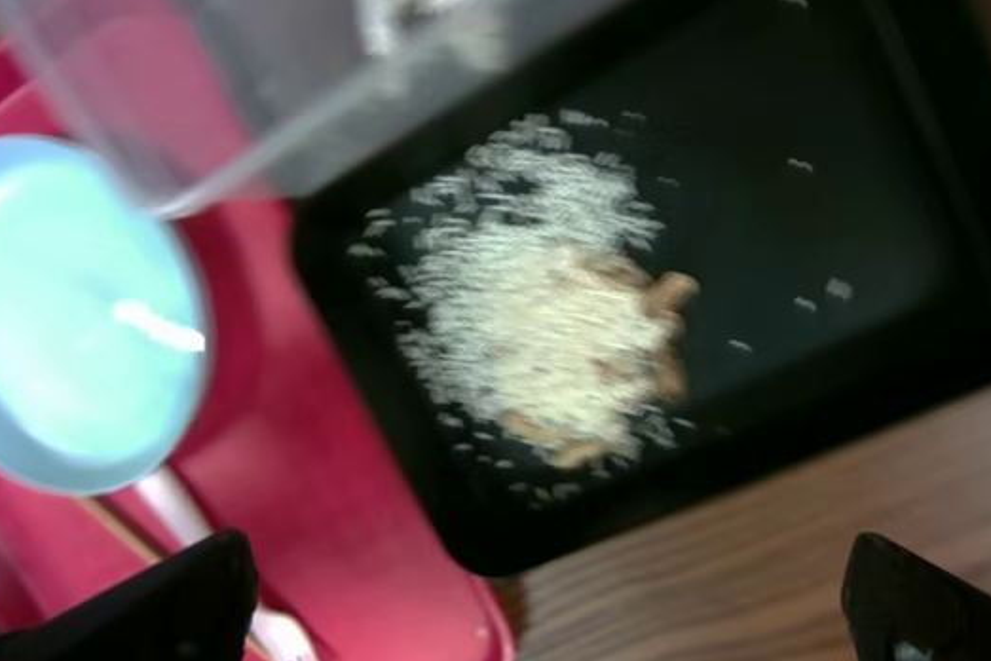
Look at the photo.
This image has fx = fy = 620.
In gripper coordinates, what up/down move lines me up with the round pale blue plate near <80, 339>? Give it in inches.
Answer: Down: 2.6 in
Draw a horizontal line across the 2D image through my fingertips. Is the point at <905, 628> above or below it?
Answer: Below
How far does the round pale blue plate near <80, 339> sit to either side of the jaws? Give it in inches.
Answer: Left: 10.0 in
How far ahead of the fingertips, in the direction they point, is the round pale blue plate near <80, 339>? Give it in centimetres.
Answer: 22.4 cm
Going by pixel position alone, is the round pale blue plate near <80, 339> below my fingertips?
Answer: No
